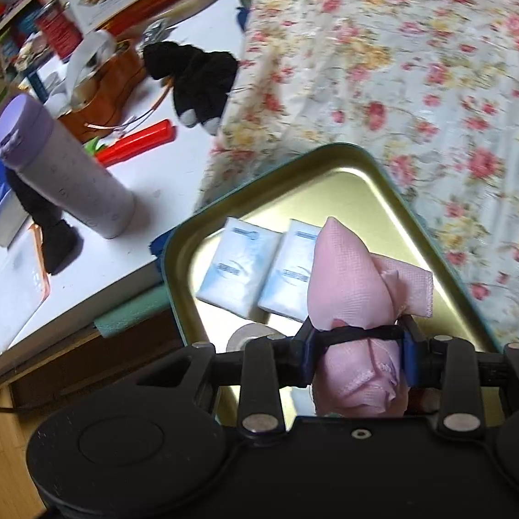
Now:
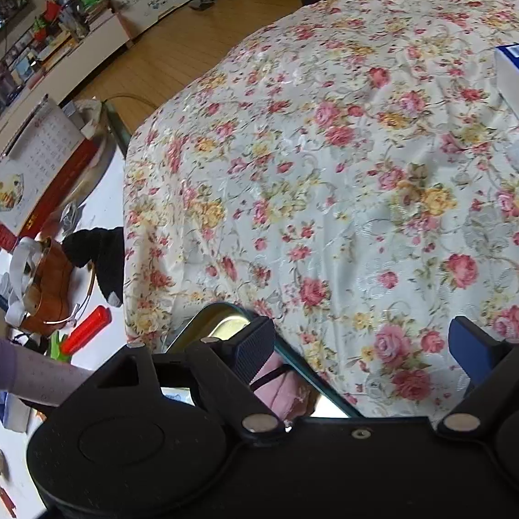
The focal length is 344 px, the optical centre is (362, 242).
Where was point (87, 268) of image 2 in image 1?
[161, 83]
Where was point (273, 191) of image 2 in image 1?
[454, 62]
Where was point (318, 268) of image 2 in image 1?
[495, 145]
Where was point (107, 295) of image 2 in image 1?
[181, 112]
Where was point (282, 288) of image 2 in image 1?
[447, 150]
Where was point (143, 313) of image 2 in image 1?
[246, 126]
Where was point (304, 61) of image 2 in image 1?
out of view
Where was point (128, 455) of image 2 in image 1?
on the gripper
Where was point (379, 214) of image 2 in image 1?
out of view
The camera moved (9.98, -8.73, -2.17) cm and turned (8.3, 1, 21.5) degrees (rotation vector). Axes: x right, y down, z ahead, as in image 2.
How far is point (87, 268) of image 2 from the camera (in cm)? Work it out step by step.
In image 1: (161, 83)
Lens distortion: too large to triangulate
Estimated depth ≈ 41.2 cm
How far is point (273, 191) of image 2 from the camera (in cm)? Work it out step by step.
In image 1: (454, 62)
Lens distortion: too large to triangulate
Estimated depth ≈ 30.1 cm
